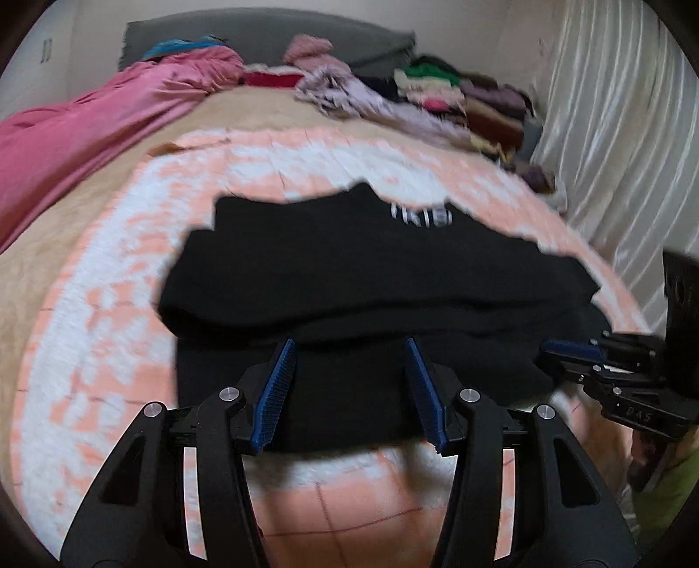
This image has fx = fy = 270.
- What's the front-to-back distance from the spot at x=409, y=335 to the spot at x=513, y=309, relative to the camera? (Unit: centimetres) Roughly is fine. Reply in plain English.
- The difference in camera distance, the spot at x=513, y=309 minus the spot at x=409, y=335, is 4 cm.
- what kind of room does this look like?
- a bedroom
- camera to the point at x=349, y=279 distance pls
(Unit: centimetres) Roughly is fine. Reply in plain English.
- The point at x=349, y=279 sits 18 cm from the camera.
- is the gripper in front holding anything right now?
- no, its jaws are open and don't seem to be holding anything.
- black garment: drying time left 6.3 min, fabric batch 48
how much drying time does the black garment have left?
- it has 6.3 min of drying time left.
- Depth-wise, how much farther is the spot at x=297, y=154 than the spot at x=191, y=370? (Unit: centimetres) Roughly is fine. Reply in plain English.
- The spot at x=297, y=154 is farther from the camera than the spot at x=191, y=370 by 28 cm.
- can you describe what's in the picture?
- a black piece of clothing lies partly folded on a bed with a peach and white cover, with piles of clothes and fabric behind it, pale curtains to the right, and gripper jaws in front.
